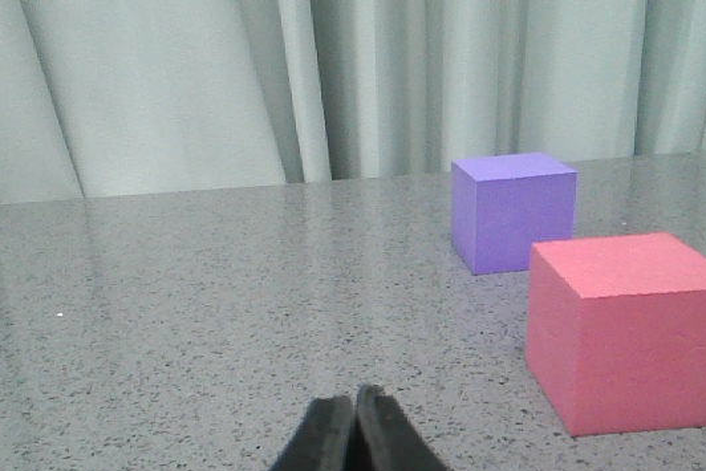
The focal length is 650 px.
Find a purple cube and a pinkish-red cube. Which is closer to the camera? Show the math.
Purple cube: at (512, 208), depth ≈ 38.7 cm
Pinkish-red cube: at (632, 332), depth ≈ 23.4 cm
Comparison: 23.4 < 38.7
Closer: pinkish-red cube
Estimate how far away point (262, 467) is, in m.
0.245
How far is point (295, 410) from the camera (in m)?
0.279
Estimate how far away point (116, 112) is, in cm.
60.7
